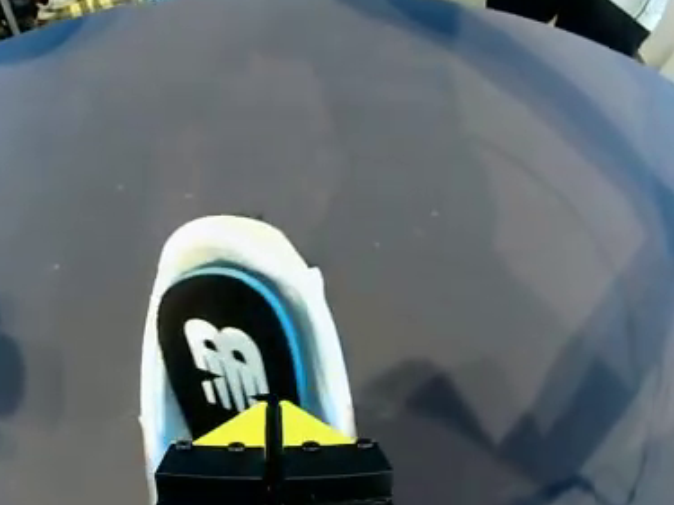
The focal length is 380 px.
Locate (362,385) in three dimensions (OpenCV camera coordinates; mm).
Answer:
(18, 84, 232)

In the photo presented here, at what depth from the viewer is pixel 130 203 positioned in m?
0.248

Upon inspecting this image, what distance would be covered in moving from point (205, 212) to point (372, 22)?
0.842 feet

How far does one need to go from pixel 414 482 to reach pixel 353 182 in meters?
0.214

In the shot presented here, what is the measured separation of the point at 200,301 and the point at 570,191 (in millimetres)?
326

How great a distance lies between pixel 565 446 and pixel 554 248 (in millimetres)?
160

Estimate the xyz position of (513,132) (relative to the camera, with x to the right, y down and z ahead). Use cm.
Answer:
(16.5, -10.9, 31.1)

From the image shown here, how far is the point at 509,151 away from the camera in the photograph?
0.303 meters

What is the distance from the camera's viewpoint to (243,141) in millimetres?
274

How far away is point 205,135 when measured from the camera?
272 millimetres

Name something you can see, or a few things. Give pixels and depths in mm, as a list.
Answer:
- dark insole [223, 358]: 144 mm

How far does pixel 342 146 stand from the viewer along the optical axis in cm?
28.2

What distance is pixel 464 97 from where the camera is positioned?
0.316 meters

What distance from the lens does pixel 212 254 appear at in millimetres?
135

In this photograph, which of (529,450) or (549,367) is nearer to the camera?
(529,450)

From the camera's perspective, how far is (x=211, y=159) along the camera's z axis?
0.267 m

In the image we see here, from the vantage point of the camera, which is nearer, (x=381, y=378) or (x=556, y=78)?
(x=381, y=378)

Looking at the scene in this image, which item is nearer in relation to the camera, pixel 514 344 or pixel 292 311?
pixel 292 311
